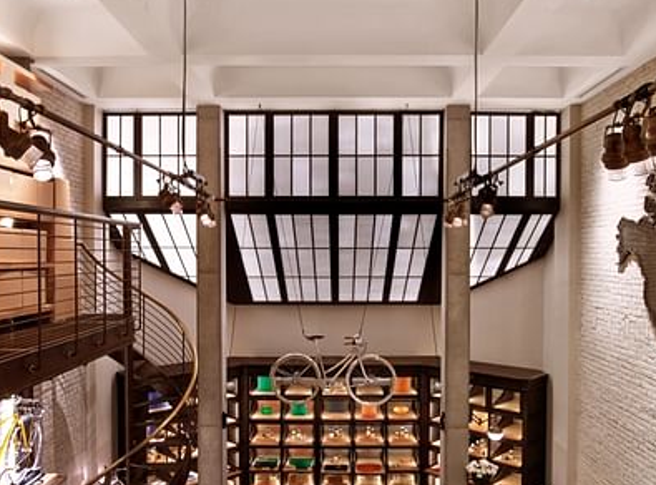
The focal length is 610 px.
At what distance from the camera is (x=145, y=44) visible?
5.95 metres

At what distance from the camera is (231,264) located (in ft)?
31.7

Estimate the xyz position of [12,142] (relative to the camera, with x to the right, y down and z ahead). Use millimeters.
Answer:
(-1687, -536, 3278)

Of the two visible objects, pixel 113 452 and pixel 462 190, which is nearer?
pixel 462 190

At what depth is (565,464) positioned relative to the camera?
26.5 ft

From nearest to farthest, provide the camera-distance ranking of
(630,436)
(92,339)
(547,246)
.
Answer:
(92,339) < (630,436) < (547,246)

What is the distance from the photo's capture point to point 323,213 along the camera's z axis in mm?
8783

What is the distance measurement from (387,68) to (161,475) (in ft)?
20.6

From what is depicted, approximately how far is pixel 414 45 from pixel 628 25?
217 cm

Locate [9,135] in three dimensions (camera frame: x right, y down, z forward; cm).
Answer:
(-169, -57, 325)

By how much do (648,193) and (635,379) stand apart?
6.51ft

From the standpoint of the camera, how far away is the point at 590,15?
245 inches

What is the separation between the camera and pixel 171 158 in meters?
9.15

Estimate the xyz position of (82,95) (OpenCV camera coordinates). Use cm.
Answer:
(-323, -193, 806)

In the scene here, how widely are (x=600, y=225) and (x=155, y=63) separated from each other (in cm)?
554

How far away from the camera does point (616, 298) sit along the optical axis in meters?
6.92

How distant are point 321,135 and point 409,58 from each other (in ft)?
9.03

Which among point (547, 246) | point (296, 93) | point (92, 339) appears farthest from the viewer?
point (547, 246)

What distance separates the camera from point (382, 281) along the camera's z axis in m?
9.98

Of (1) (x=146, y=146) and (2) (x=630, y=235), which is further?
(1) (x=146, y=146)

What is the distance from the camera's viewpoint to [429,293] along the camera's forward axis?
33.1 ft

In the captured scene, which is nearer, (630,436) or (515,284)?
(630,436)

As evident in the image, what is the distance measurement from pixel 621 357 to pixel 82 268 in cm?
662
